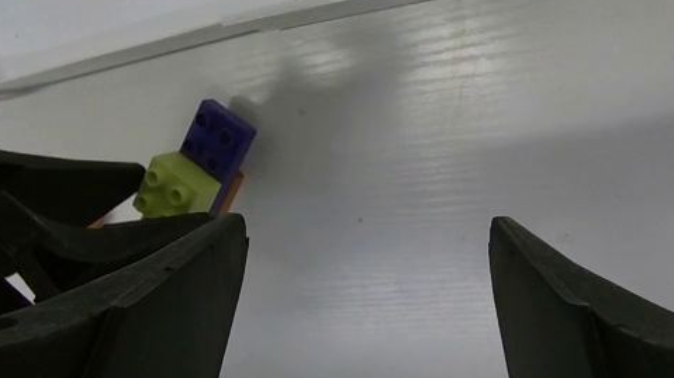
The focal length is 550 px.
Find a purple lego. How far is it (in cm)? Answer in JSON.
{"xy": [220, 137], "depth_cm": 27.6}
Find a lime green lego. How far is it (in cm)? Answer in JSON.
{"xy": [175, 189], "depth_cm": 26.5}
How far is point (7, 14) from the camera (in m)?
0.339
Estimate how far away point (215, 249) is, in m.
0.125
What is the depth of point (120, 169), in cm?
26.5
